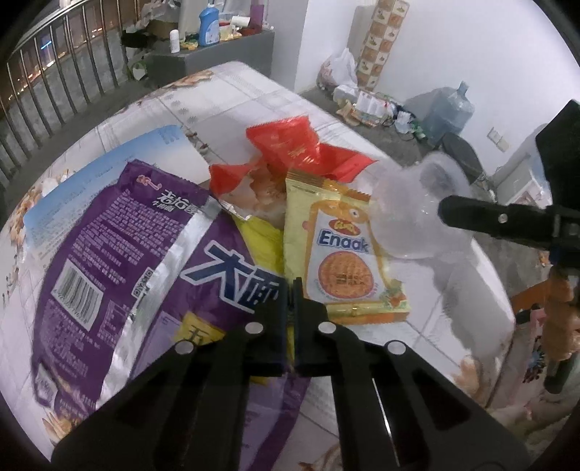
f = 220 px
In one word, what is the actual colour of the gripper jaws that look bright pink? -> Black
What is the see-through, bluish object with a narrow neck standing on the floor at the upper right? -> A large plastic water bottle
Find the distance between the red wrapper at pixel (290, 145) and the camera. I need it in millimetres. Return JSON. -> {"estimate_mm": 196}
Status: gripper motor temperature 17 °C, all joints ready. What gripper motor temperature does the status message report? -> 17 °C
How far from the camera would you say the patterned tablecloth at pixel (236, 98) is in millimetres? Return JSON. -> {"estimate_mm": 252}
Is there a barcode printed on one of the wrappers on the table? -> Yes, there is
